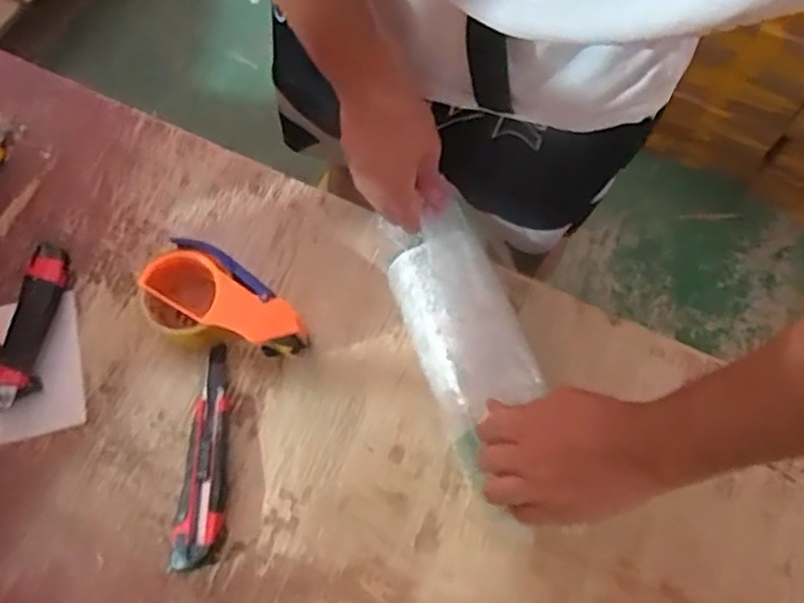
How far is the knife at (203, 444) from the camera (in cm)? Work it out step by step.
Edges: (225, 345), (184, 572)
True size parallel to the image plane ≈ 20.5 cm
Size in the image = √((225 - 184)² + (572 - 345)²) = 231 px
Focal length ≈ 700 px
Distance from the camera = focal length · true size / size in the image = 700 · 20.5 / 231 = 62.1 cm
